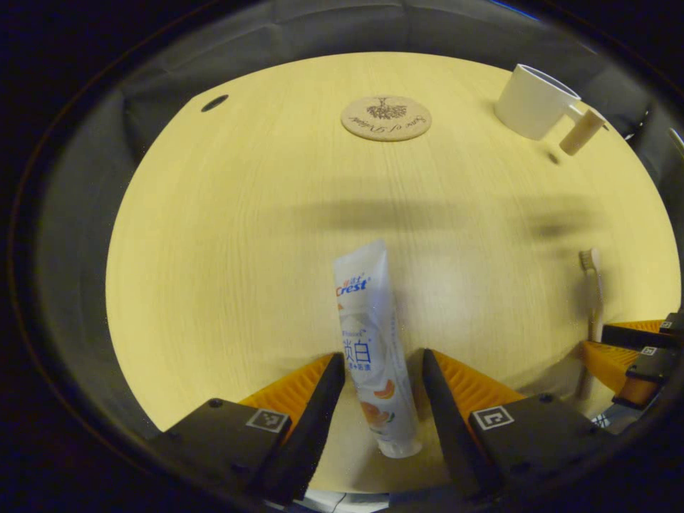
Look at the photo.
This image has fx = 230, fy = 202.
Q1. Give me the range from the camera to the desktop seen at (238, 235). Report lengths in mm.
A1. 184

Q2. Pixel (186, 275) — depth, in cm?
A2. 18.4

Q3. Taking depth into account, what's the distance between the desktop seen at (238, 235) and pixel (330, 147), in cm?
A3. 12.5

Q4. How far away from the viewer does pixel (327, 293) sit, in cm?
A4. 15.9

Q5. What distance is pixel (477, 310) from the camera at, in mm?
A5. 141

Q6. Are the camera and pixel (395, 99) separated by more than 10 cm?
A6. yes

